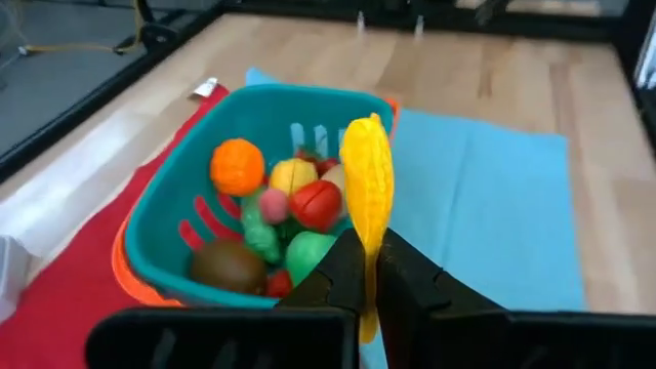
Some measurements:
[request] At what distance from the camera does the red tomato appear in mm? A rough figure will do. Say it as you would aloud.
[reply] Two hundred seventy-four millimetres.
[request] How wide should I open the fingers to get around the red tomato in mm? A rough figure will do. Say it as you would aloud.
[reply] Forty-four millimetres.
